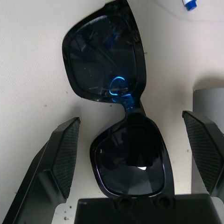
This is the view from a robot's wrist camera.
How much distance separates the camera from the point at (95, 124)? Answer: 0.134 m
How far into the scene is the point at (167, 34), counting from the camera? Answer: 0.146 m
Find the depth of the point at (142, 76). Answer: 0.131 m
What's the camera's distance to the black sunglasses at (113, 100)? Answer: 0.134 m
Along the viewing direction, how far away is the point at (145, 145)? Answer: 0.125 m
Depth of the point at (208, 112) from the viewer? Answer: 0.145 m
